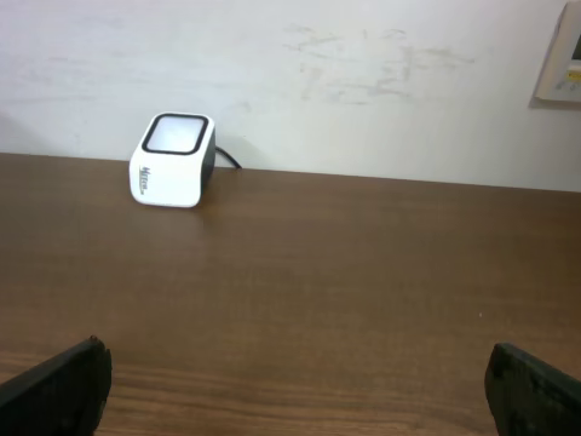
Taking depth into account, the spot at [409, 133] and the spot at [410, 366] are 15.4 inches apart.
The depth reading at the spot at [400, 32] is 20.8 inches.
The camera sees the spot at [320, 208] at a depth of 20.7 inches.
